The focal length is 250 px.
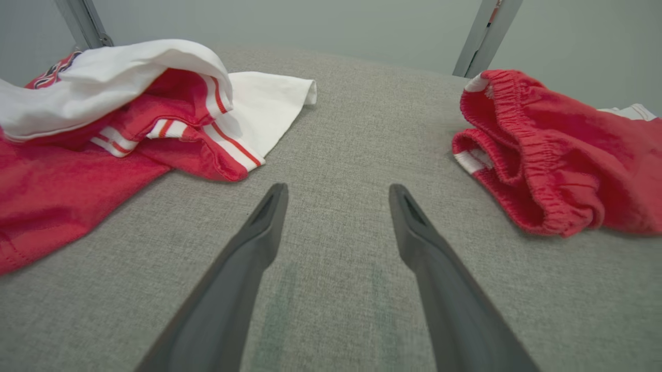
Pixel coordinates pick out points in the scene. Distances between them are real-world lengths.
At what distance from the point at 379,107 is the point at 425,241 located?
7.83 inches

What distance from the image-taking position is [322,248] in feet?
0.486

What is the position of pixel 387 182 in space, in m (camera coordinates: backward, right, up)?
(-0.184, 0.041, -0.003)

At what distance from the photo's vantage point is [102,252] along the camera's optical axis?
5.42 inches

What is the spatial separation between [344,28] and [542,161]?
0.566 meters

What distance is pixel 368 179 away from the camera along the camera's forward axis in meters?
0.185

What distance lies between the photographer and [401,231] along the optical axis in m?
0.088

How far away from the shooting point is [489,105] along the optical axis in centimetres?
18.7

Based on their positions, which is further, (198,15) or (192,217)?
(198,15)

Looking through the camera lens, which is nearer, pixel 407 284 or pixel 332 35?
pixel 407 284

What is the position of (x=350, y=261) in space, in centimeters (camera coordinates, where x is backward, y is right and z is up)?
(-14.5, 1.2, -4.7)

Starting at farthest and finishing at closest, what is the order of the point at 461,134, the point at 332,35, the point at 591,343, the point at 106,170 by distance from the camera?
the point at 332,35
the point at 461,134
the point at 106,170
the point at 591,343

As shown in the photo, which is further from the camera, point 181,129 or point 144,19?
point 144,19

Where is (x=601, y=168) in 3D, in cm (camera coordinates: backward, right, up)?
(-14.4, 16.2, 0.6)

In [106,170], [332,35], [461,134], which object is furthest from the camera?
[332,35]

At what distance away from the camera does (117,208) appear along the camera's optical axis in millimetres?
155

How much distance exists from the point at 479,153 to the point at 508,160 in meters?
0.029

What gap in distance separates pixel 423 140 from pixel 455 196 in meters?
0.062

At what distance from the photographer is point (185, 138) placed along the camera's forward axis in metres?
0.157

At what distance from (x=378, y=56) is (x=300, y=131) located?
50.3 cm

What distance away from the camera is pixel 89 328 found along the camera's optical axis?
11.5 centimetres

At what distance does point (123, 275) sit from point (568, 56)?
0.840m

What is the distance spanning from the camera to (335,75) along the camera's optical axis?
299 mm
